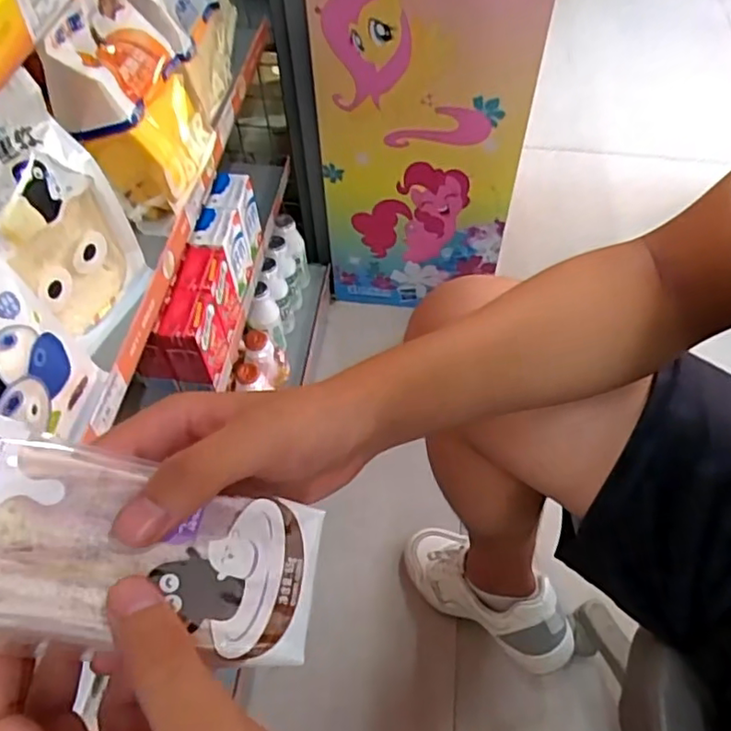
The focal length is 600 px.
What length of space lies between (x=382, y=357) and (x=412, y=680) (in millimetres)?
653

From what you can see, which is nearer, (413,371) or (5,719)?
(5,719)

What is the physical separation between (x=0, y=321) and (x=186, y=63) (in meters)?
0.345

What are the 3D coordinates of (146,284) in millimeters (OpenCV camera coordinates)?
(-189, -70, 542)

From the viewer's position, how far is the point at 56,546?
0.690ft

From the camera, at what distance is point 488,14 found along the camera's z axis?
0.758 meters

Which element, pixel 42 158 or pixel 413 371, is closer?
pixel 413 371

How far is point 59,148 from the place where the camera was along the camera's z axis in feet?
1.417

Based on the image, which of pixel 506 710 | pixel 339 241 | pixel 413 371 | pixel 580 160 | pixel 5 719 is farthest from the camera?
pixel 580 160

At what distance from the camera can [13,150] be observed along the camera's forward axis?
0.412 meters

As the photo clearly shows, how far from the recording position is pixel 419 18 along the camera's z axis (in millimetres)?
776

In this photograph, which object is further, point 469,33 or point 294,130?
point 294,130

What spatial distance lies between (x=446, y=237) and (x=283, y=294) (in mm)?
310

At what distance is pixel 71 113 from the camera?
0.500 m

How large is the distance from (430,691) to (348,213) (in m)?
0.764

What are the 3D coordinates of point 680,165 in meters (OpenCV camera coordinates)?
(0.866, -0.546, 1.599)

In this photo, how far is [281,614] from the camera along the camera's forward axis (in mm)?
228

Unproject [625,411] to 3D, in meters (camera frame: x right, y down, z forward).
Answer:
(0.177, 0.032, 0.391)

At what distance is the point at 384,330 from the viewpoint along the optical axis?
127.0 centimetres

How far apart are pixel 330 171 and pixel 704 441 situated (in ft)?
2.482

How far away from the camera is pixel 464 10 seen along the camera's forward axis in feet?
2.498

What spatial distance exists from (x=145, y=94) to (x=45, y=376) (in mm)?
264

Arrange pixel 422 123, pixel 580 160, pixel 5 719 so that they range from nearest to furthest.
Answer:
pixel 5 719, pixel 422 123, pixel 580 160
